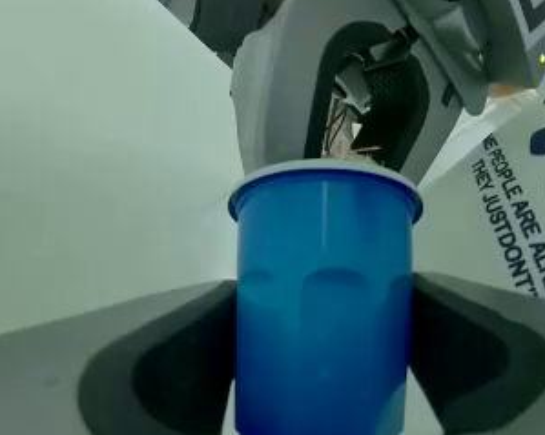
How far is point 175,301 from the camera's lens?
95 mm

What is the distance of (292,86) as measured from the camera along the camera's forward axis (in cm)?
8.2

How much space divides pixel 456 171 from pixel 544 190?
56 millimetres

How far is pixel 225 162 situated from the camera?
0.980 feet

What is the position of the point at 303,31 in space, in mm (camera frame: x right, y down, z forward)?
(9, -61, 77)

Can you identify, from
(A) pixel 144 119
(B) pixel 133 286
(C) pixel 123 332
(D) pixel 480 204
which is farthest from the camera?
(A) pixel 144 119

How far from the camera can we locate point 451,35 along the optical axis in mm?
86

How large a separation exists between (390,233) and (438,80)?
7.6cm

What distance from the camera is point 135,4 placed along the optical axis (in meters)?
0.274

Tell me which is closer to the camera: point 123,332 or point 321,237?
point 123,332

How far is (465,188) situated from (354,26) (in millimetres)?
117

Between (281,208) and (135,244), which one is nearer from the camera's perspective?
(281,208)

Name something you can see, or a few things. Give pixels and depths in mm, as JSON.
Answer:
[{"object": "blue cup", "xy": [321, 253], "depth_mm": 92}]

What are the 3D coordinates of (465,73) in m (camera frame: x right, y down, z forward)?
(0.097, -0.068, 0.103)

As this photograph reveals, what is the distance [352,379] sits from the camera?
8.5 centimetres

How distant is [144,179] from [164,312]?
167 millimetres

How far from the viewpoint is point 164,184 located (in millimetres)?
236

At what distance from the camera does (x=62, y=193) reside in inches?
6.79
